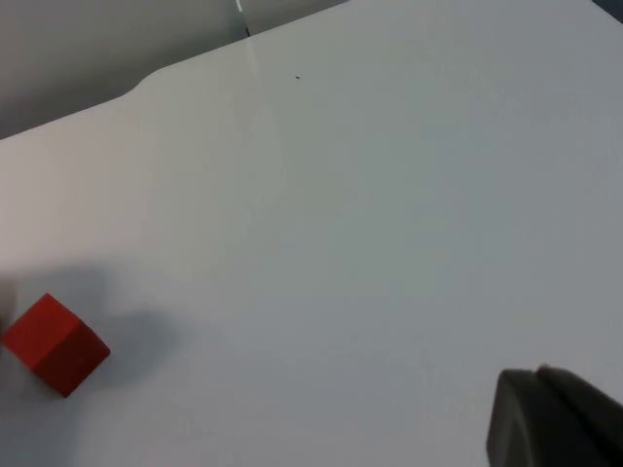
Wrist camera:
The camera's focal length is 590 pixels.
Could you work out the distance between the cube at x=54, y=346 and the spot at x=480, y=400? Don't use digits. Thirty-one centimetres.
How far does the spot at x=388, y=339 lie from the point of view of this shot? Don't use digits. Forty-four centimetres.
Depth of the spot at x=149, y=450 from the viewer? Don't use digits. Forty-three centimetres.
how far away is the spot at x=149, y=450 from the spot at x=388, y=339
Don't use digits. Nineteen centimetres.
